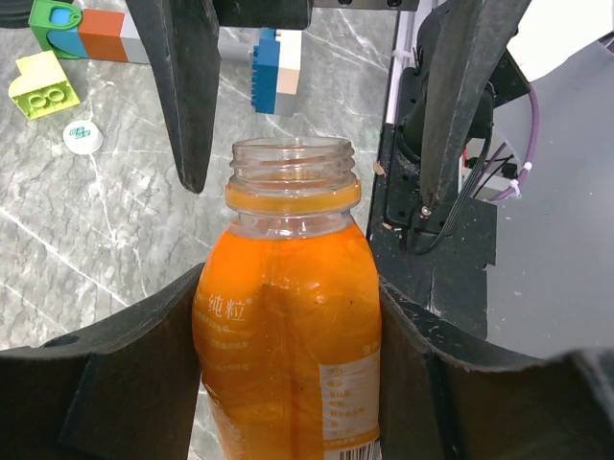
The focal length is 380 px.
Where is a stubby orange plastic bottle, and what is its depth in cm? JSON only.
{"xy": [286, 320], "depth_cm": 9.6}
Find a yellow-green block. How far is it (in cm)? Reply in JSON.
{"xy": [43, 91], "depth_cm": 33.4}
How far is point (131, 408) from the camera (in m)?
0.076
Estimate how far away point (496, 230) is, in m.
0.366
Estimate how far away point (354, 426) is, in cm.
10.6
